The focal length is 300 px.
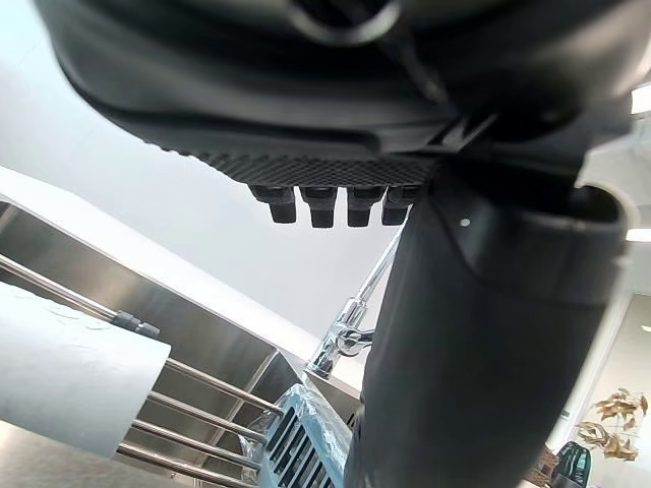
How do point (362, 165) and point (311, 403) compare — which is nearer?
point (362, 165)

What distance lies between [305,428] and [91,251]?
0.352 meters

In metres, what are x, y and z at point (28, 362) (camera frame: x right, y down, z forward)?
(-0.169, 0.055, 0.162)

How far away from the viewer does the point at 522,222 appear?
0.047 m

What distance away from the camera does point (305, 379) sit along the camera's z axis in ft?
1.358

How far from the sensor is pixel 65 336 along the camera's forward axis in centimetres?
18.8

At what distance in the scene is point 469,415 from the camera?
2.26 inches

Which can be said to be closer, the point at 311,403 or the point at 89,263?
the point at 311,403

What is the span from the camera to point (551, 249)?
47 mm

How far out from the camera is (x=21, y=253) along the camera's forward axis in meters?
0.353

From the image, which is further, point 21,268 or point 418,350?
point 21,268

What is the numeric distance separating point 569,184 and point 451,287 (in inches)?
1.02

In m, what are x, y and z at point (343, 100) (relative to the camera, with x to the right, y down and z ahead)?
(0.000, -0.025, 0.047)

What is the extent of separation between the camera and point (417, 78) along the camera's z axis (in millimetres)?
44

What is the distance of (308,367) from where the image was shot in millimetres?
502

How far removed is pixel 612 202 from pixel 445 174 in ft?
0.087

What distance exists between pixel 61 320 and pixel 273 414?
22.4cm
